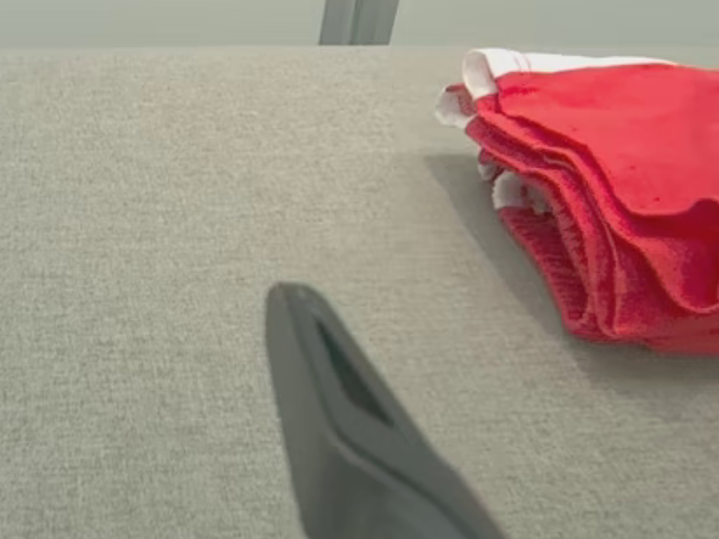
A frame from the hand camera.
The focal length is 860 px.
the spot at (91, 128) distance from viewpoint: 0.389 meters
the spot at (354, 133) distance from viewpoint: 0.427 meters
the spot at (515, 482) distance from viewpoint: 0.274 meters
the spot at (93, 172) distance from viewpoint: 0.355 meters
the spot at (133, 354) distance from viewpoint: 0.273 meters
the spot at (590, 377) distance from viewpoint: 0.315 meters
